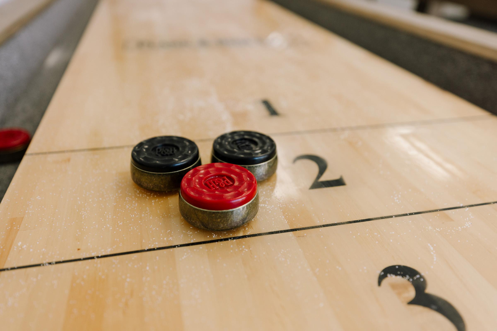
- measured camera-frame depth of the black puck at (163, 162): 36.8 centimetres
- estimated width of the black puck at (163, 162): 5.6 centimetres
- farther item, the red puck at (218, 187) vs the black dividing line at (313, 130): the black dividing line
